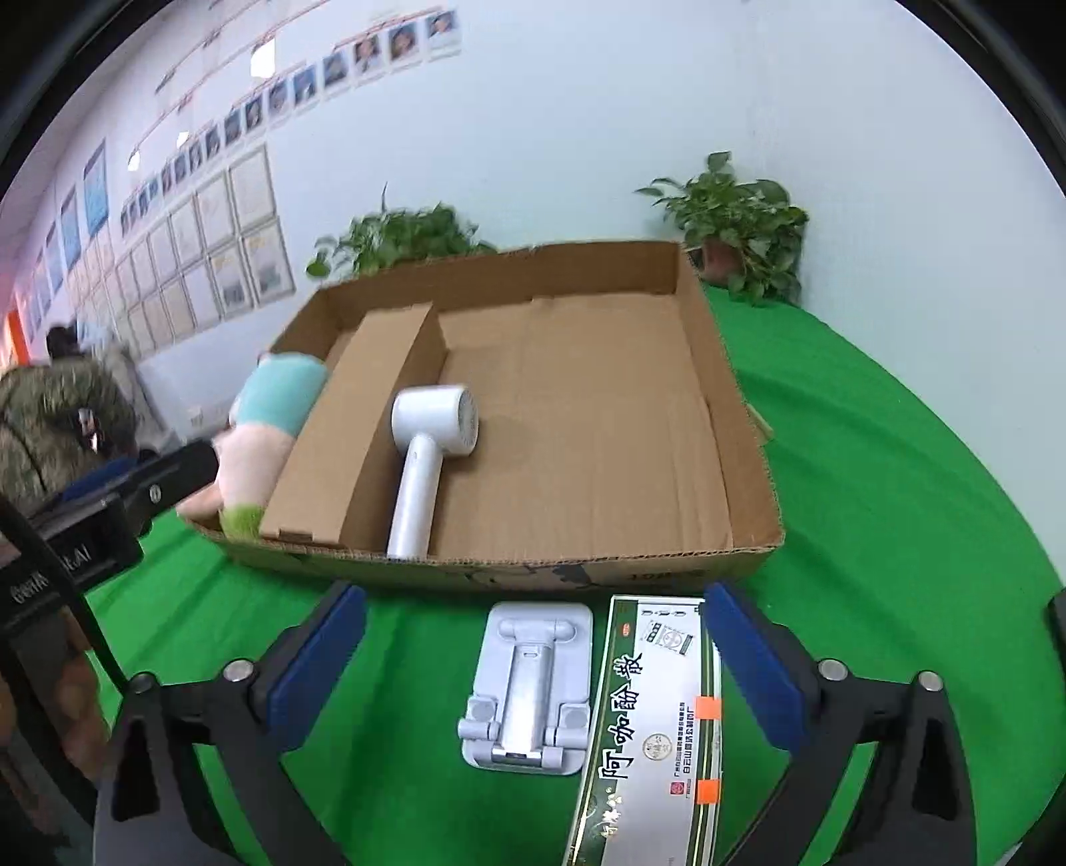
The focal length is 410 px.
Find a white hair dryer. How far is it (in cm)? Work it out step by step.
Position in the image: (427, 453)
Opposite edges: (430, 531), (436, 385)
Span in pixels = sqrt((436 - 430)**2 + (531 - 385)**2) = 146 px
Physical span ~ 11.7 cm
Distance from the camera = focal length * physical span / span in pixels = 410 * 11.7 / 146 = 32.9 cm
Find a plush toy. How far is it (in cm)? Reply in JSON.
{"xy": [267, 426], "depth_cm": 29.6}
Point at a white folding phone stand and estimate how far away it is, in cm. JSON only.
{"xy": [530, 687], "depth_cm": 20.6}
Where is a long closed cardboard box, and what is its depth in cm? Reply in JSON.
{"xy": [347, 426], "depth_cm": 30.6}
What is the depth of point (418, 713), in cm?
21.2
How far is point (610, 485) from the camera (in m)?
0.315
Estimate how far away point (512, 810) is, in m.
0.162
